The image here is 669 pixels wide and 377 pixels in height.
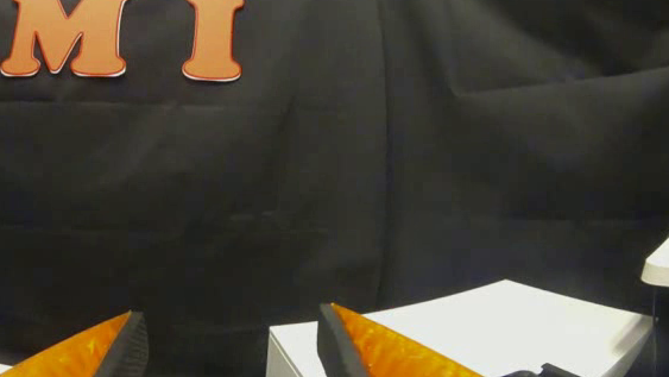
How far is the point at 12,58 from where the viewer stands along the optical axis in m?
0.81

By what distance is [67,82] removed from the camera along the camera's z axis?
913 millimetres

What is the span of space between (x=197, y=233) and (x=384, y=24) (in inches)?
42.09

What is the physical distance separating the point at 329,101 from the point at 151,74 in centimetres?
59.0

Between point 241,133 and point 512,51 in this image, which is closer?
point 512,51

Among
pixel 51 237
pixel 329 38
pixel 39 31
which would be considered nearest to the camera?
pixel 39 31

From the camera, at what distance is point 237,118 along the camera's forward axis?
3.802 ft

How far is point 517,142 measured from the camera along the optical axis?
998 mm

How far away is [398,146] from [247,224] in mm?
589

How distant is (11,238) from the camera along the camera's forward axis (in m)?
0.93

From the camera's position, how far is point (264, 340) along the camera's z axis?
4.374 feet

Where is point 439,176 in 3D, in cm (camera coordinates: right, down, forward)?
(34.2, -3.7, 121.0)

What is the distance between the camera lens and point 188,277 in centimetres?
118.9

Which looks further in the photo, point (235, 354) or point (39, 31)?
point (235, 354)

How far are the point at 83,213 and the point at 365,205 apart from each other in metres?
0.94

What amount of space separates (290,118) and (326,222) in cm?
42.0

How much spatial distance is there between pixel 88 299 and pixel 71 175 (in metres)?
0.51

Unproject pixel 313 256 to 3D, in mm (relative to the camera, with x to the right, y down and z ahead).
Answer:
(-66, 270, 1317)

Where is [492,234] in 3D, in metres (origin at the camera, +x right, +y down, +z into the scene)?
(0.485, 0.166, 1.077)

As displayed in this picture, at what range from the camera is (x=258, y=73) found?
116.1 centimetres

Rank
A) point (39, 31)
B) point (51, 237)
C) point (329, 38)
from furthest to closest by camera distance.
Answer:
point (329, 38), point (51, 237), point (39, 31)

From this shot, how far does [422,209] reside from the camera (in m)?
1.26

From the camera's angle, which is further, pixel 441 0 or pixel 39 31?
pixel 441 0
